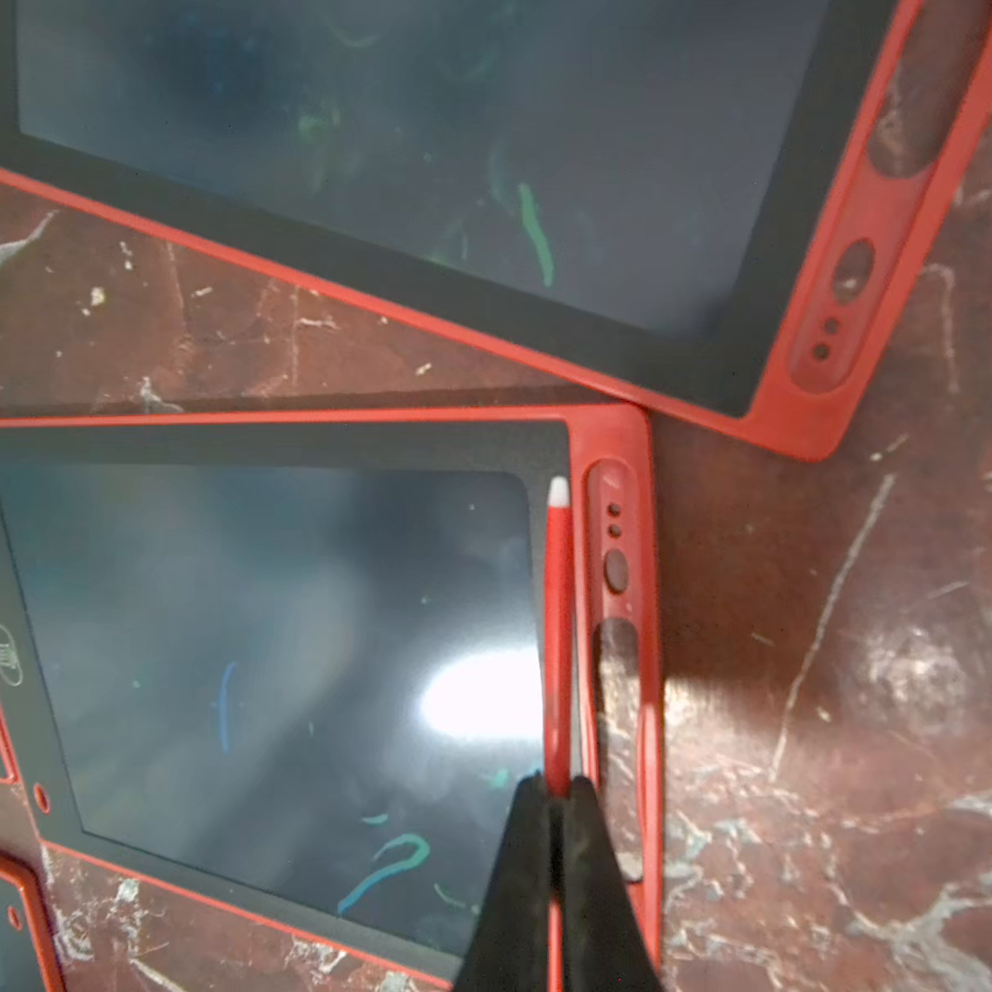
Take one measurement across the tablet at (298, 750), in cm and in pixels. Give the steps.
Physical span ≈ 14.3 cm
Edges: (290, 414), (303, 933)
Span in pixels = √((303 - 290)² + (933 - 414)²) = 519 px
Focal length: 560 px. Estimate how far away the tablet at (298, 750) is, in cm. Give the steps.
Depth = focal length · physical span / span in pixels = 560 · 14.3 / 519 = 15.4 cm
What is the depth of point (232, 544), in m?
0.14
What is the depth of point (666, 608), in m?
0.11
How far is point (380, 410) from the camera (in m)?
0.12
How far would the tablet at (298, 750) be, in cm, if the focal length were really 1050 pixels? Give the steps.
Depth = focal length · physical span / span in pixels = 1050 · 14.3 / 519 = 28.9 cm
